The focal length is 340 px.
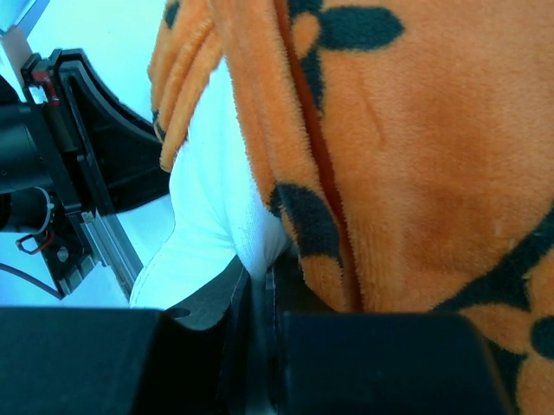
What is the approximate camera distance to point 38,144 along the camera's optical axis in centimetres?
19.8

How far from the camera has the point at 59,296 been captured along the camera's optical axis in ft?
1.489

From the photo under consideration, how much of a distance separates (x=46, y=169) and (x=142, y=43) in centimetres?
28.7

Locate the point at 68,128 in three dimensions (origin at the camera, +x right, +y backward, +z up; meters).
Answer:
(-0.126, -0.202, 0.051)

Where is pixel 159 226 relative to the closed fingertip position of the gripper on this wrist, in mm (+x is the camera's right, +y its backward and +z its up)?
(-128, -237, 0)

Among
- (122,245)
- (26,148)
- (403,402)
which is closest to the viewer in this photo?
(403,402)

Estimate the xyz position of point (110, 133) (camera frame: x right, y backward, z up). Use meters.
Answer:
(-0.109, -0.220, 0.052)

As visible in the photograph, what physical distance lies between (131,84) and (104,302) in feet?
0.906

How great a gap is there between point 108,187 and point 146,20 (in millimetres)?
299

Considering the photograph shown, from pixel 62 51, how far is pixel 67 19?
37.9 centimetres

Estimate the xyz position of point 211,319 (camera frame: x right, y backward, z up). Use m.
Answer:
(-0.013, -0.068, -0.022)

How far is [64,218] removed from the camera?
458mm

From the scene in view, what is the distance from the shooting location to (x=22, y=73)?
181 mm

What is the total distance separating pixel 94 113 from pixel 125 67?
0.274 meters

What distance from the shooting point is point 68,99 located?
0.194m

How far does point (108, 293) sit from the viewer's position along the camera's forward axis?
0.414m

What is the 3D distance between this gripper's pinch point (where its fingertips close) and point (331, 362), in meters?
0.118

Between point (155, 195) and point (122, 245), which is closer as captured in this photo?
point (155, 195)

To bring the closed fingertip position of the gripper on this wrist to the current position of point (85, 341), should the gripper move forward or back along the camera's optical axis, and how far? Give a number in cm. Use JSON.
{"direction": "back", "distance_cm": 11.7}

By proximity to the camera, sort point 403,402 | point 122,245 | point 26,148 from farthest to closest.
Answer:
point 122,245, point 26,148, point 403,402

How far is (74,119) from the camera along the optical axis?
0.201 meters

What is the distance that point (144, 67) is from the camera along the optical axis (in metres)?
0.418

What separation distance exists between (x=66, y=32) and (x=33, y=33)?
89 mm

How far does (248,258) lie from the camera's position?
4.49 inches

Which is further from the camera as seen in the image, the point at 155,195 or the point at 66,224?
the point at 66,224

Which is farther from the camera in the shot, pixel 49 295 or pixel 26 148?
pixel 49 295

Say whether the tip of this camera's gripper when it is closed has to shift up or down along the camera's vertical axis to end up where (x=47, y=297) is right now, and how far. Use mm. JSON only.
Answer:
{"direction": "down", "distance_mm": 104}
